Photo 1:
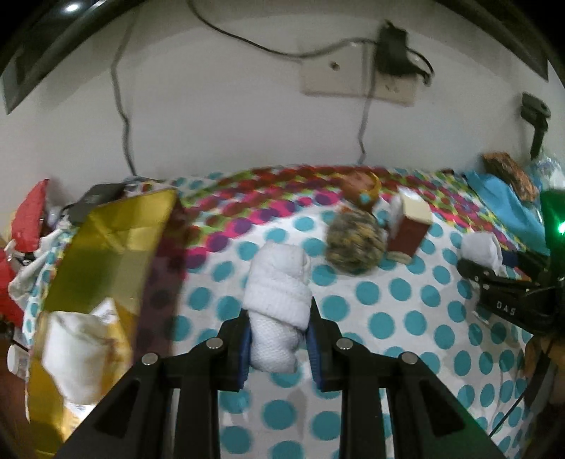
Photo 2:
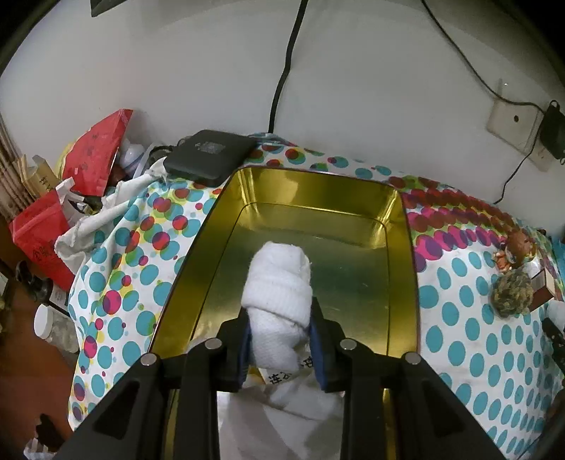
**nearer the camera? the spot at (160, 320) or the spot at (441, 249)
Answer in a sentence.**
In the comparison between the spot at (160, 320) and the spot at (441, 249), the closer to the camera is the spot at (160, 320).

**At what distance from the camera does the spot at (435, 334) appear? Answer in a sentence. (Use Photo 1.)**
Measured from the camera, the spot at (435, 334) is 14.2 centimeters away.

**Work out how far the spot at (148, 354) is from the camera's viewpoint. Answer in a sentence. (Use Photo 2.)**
The spot at (148, 354) has a depth from the camera of 6.4 centimeters.

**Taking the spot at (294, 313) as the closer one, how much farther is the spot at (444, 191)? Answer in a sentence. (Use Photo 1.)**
Subtracting the depth of the spot at (294, 313) from that of the spot at (444, 191) gives 18.4 centimeters.

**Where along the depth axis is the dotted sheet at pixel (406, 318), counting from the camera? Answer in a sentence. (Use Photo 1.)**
The distance from the camera to the dotted sheet at pixel (406, 318) comes out to 15.8 centimeters.

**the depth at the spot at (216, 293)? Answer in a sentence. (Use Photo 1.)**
The distance from the camera to the spot at (216, 293) is 18.9 centimeters.

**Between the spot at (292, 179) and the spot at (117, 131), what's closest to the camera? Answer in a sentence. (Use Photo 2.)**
Of the spot at (292, 179) and the spot at (117, 131), the camera is closer to the spot at (292, 179).

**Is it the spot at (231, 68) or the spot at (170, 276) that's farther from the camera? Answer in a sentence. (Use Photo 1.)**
From the camera's viewpoint, the farther of the spot at (231, 68) and the spot at (170, 276) is the spot at (231, 68).

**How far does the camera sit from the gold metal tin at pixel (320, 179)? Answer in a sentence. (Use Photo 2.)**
The gold metal tin at pixel (320, 179) is at a depth of 18.8 centimeters.

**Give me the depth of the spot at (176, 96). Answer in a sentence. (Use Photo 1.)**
From the lens, the spot at (176, 96) is about 23.2 centimeters away.

